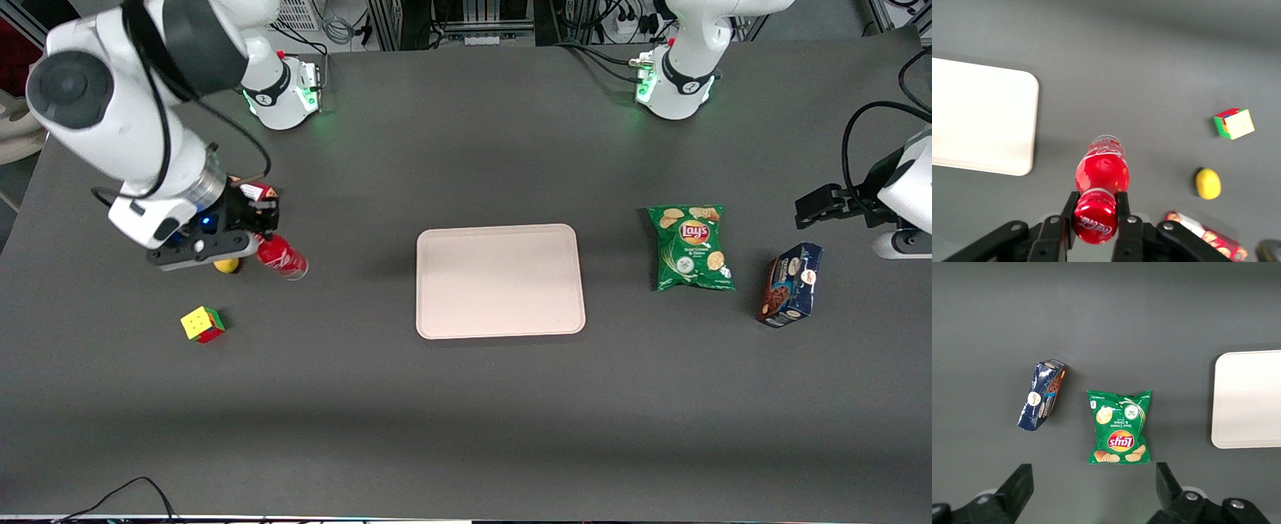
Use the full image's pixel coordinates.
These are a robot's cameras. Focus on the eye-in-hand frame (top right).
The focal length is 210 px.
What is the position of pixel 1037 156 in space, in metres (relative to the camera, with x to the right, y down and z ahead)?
(-0.182, 0.065, 0.536)

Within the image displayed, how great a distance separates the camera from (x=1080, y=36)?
1.608ft

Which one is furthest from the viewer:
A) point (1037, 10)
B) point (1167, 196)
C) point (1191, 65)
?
point (1167, 196)

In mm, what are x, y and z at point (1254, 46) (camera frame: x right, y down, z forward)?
(350, -206, 502)

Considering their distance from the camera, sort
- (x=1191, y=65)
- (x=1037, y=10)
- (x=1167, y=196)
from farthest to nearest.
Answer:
(x=1167, y=196) > (x=1191, y=65) > (x=1037, y=10)

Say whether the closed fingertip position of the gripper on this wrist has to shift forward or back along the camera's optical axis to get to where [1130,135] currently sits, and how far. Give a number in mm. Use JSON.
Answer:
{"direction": "forward", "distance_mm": 378}

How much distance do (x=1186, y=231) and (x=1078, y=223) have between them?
60 millimetres

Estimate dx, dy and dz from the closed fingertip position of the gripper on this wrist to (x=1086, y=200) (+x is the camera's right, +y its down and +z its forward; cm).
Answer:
(-0.4, -1.2, -3.0)

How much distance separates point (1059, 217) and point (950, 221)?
2.018 feet

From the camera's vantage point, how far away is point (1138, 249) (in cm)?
7.9

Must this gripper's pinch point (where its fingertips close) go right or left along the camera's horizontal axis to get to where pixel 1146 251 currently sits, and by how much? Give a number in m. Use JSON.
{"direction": "right", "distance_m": 0.027}

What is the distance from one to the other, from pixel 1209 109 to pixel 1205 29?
194 millimetres

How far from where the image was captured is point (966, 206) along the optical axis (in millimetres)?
546

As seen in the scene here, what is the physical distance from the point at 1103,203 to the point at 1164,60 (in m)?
0.463

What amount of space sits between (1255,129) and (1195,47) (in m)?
0.258

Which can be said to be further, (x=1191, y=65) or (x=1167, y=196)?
(x=1167, y=196)

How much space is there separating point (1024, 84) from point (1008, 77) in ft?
0.138

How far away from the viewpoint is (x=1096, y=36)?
0.492 meters

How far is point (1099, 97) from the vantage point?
51.7 cm

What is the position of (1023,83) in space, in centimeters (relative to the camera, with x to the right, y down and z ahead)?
(-20.1, -11.4, 49.5)

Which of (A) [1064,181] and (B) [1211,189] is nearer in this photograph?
(B) [1211,189]

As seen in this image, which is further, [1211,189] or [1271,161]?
[1271,161]

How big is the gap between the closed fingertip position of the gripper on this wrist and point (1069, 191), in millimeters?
419

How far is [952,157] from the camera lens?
521 millimetres

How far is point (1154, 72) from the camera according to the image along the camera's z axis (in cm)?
51.3

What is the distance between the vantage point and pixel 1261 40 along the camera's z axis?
1.640ft

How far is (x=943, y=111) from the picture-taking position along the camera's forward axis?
0.499 meters
